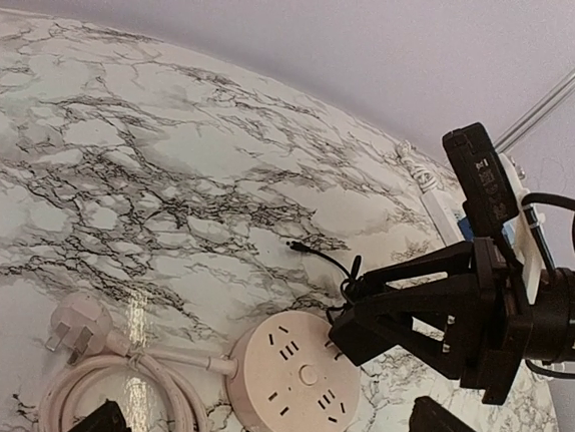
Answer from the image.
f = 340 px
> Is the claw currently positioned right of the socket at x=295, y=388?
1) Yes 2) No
2)
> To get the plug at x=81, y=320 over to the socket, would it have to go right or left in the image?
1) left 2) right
2)
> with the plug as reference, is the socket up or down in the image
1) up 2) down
2)
